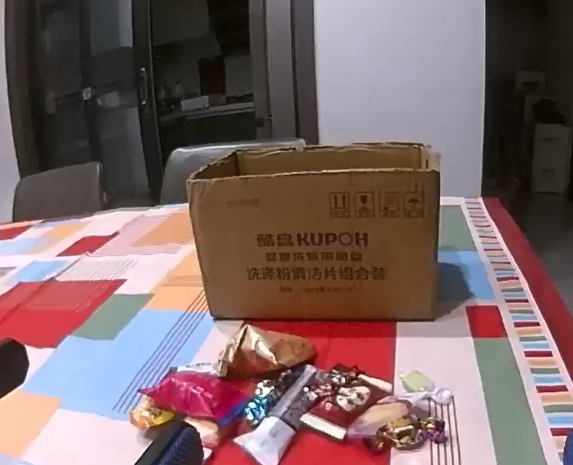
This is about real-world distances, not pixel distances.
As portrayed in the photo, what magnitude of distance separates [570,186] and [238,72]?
310.8 cm

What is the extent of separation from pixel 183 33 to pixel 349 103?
282.1cm

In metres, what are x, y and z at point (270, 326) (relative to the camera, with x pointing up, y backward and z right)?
(-0.094, -0.436, -0.017)

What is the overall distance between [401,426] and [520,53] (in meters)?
3.983

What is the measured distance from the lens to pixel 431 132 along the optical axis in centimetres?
148.9

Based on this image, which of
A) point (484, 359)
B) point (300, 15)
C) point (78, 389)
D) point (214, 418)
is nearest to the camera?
point (214, 418)

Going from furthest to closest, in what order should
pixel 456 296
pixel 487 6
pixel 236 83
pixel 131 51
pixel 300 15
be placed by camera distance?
pixel 236 83
pixel 131 51
pixel 300 15
pixel 487 6
pixel 456 296

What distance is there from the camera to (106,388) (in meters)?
0.371

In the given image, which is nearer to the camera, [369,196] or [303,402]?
[303,402]

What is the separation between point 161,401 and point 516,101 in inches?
154.20

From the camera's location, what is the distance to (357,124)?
5.088ft

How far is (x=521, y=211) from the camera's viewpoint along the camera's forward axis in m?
2.844

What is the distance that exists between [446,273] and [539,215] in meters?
2.783

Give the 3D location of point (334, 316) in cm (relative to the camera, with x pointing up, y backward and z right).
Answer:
(-8.3, -42.9, 4.6)

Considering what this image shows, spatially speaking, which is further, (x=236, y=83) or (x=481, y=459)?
(x=236, y=83)

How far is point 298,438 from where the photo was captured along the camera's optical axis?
0.289m

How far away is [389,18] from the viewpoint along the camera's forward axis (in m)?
1.385

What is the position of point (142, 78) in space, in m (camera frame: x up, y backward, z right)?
(0.672, -1.778, -0.649)

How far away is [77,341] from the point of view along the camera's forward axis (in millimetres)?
460

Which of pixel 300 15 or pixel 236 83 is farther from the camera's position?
pixel 236 83

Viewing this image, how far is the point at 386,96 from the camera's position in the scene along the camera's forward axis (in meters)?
1.485

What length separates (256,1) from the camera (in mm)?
1720

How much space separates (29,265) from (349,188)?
0.663 m
